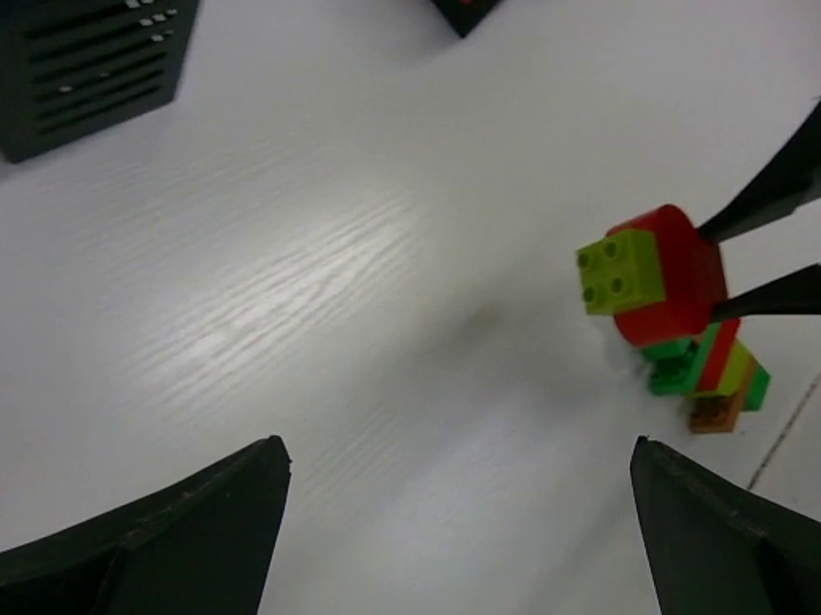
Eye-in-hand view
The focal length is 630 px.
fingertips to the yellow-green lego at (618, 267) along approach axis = 0.130 meters
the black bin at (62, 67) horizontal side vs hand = left
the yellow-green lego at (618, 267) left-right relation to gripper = right
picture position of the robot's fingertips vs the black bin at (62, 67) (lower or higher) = lower
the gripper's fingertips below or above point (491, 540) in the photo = above
